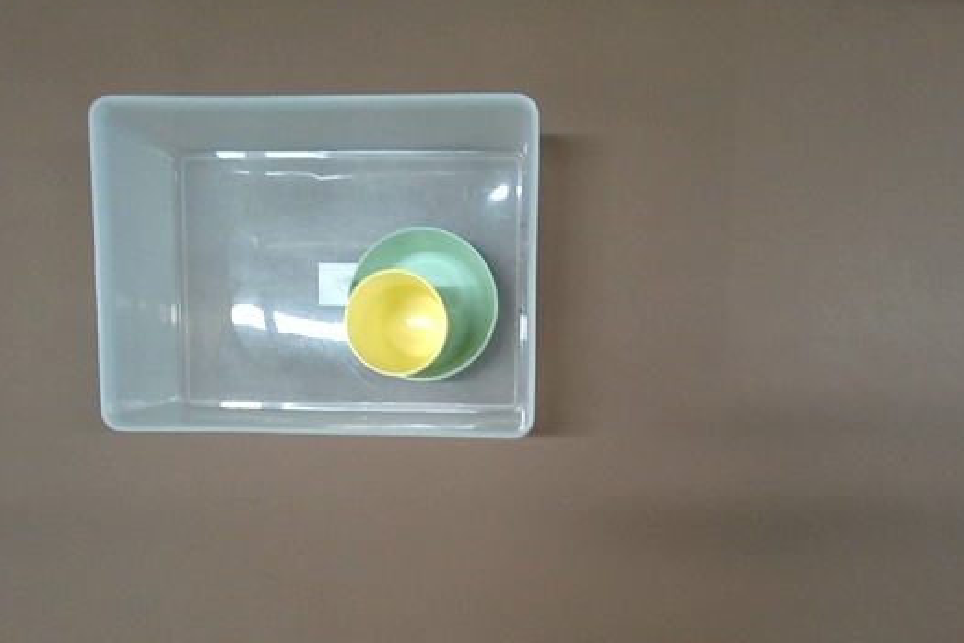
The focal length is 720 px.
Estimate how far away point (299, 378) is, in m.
0.619
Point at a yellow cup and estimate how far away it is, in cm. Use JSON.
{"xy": [397, 319], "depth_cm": 54.5}
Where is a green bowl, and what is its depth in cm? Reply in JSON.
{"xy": [434, 255], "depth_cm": 57.0}
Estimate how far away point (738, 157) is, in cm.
58.7
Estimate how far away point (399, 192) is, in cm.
60.0
